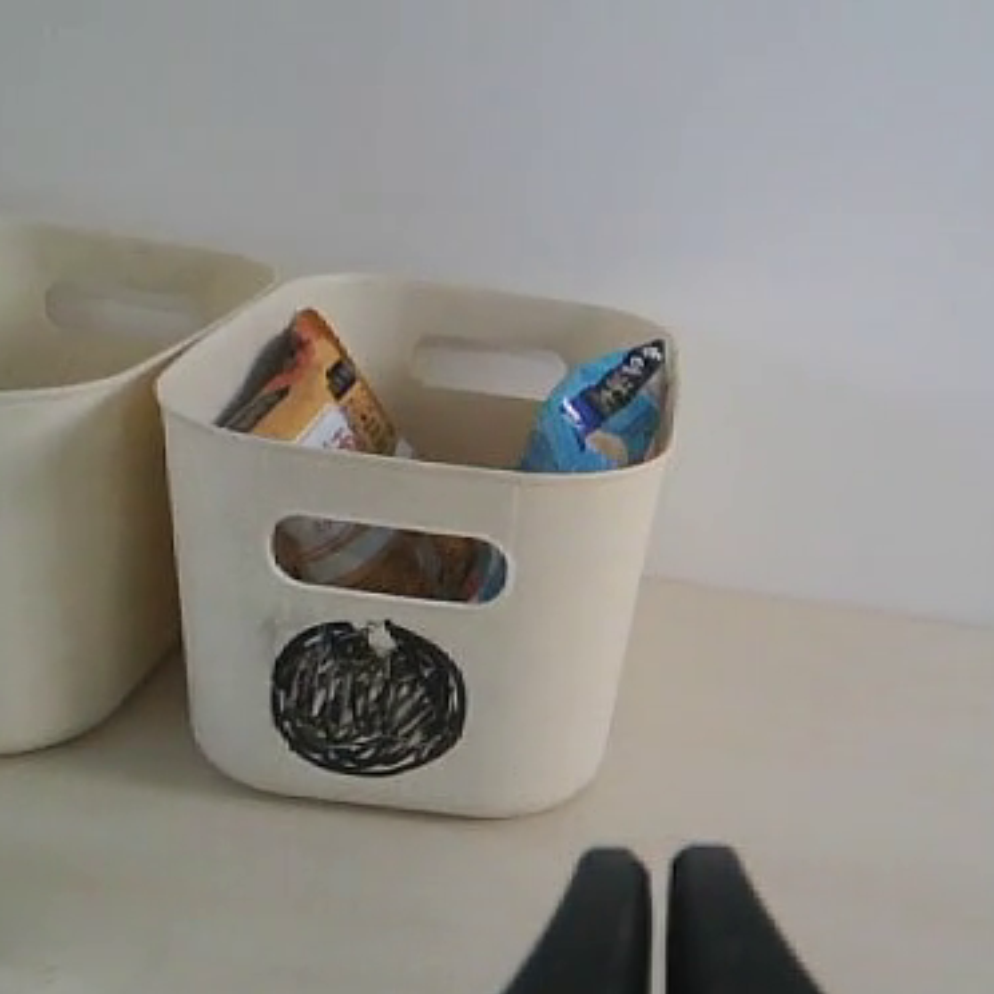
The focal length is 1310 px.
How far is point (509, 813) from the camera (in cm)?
48.5
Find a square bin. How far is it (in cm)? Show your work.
Pixel: (327, 693)
Edge pixels: (173, 513), (639, 577)
Size in pixels = sqrt((639 - 173)^2 + (577 - 513)^2) = 470 px
Actual size: about 15.7 cm
Depth = focal length * actual size / size in pixels = 1310 * 15.7 / 470 = 43.8 cm
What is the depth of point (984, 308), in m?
0.630
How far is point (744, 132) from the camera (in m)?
0.603
